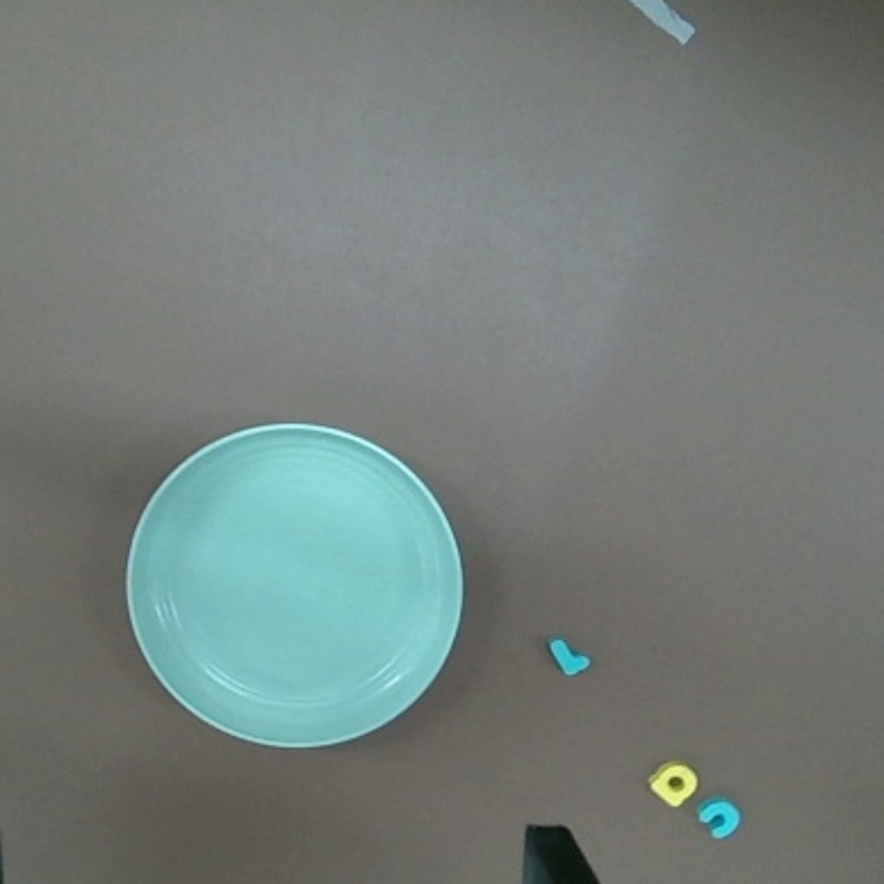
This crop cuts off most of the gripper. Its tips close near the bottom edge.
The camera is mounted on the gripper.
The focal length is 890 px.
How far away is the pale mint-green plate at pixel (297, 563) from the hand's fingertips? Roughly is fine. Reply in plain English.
The pale mint-green plate lies roughly 38 centimetres from the fingertips.
